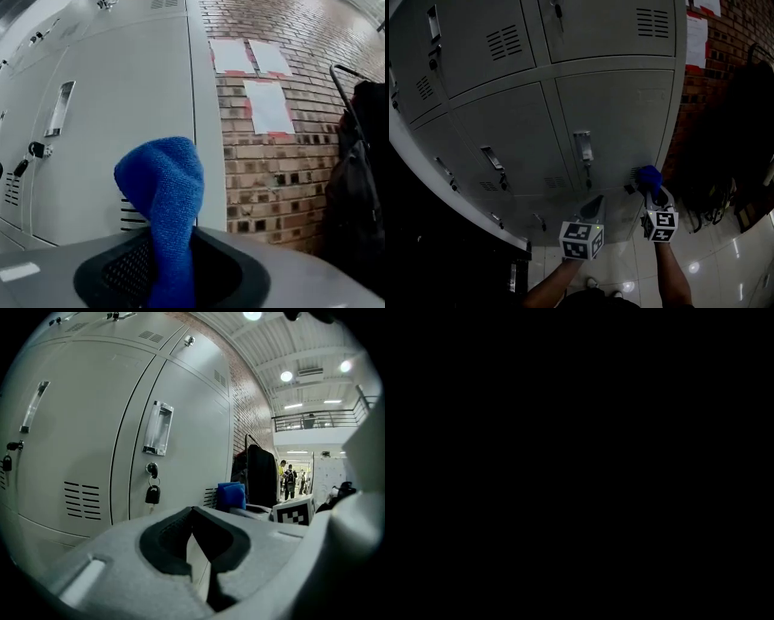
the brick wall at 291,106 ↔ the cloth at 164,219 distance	82.9 cm.
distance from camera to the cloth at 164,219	8.1 cm.
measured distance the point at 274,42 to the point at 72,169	122.5 cm.
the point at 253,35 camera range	78.7 cm.
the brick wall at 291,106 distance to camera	65.4 cm.
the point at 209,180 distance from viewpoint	15.0 cm.
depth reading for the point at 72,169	15.4 cm.
